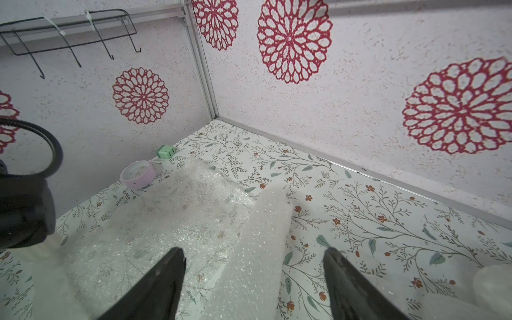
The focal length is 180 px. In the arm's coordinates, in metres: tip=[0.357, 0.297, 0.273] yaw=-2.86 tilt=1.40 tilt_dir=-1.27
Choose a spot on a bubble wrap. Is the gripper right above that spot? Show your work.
Bubble wrap: pixel (191, 214)
Going straight down, the gripper lands: below the image
Error right in the image: about -0.190 m
Error up in the image: about 0.226 m
Image right, in the arm's axes = (cos(yaw), sin(yaw)) = (cos(-2.86), sin(-2.86)) = (-0.961, -0.278)
Image up, in the arm's axes = (-sin(yaw), cos(yaw)) = (0.278, -0.961)
Move = error right * image right + error up * image up = -0.190 * (-0.961, -0.278) + 0.226 * (0.278, -0.961) = (0.245, -0.164) m
Target = tip + move = (0.357, 0.297) + (0.245, -0.164) = (0.602, 0.133) m
Distance to move = sqrt(0.245^2 + (-0.164)^2) = 0.295 m
Lined up (within 0.02 m)? 0.295 >= 0.02, so no
